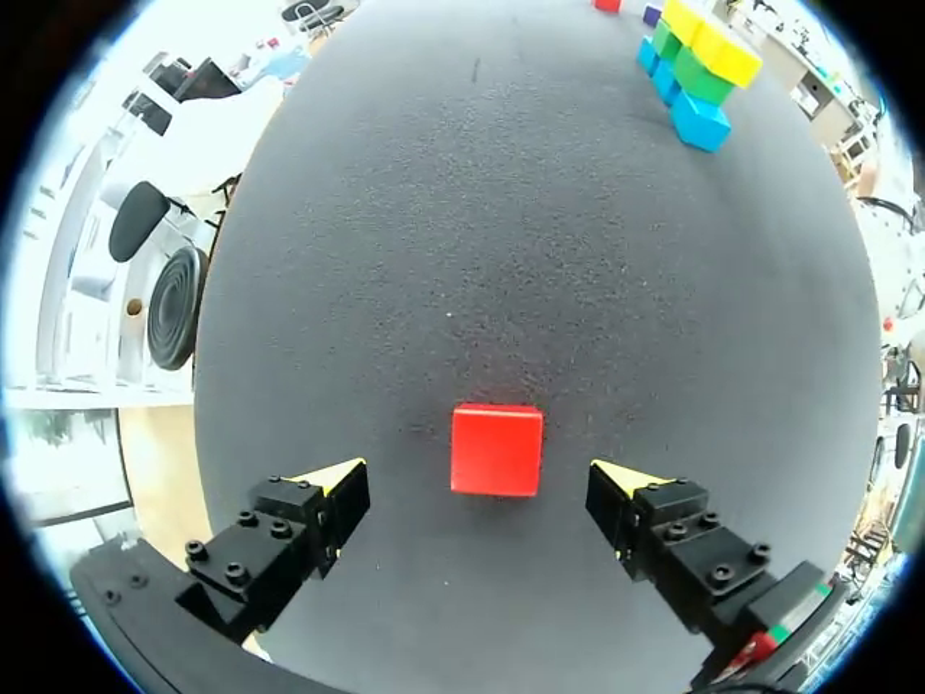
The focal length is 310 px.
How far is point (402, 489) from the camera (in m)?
0.134
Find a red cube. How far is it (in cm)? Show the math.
Location: (495, 450)
Opposite edges: (452, 449), (543, 452)
Span in pixels = √((543 − 452)² + (452 − 449)²) = 91 px
Actual span ≈ 3.2 cm
Depth = focal length × actual span ÷ span in pixels = 310 × 3.2 ÷ 91 = 10.9 cm
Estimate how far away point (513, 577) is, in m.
0.125
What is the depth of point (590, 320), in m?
0.132
